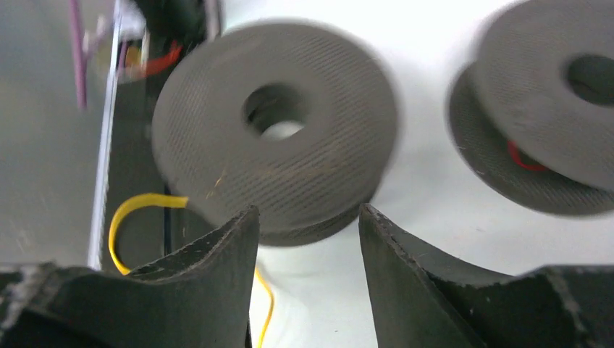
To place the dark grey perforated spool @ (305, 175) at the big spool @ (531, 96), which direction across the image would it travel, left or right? Right
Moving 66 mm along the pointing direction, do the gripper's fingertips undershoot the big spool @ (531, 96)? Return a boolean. True
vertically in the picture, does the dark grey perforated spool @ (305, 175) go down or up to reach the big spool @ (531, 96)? Up
